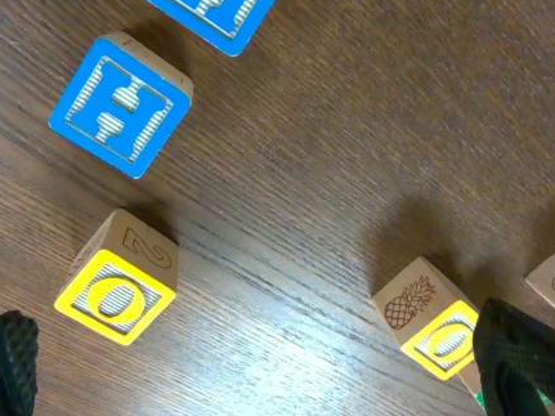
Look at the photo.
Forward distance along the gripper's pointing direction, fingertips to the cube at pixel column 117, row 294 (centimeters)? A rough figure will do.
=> about 4cm
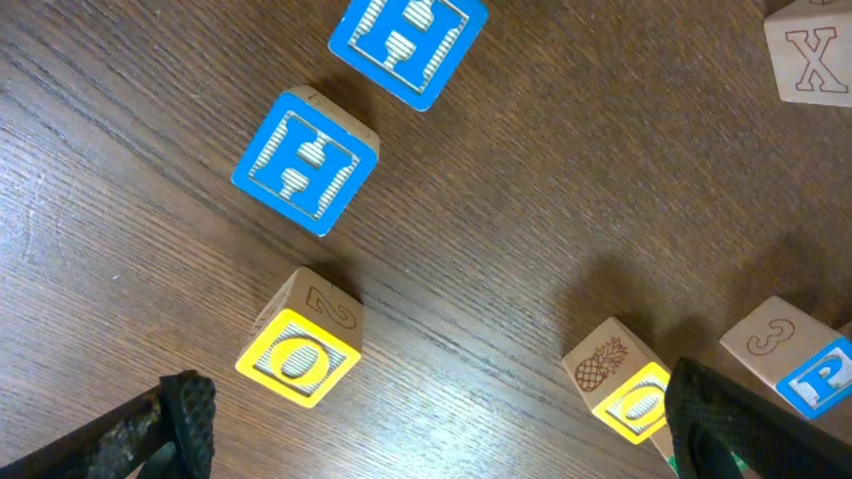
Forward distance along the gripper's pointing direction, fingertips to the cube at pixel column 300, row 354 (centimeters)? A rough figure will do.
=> about 4cm
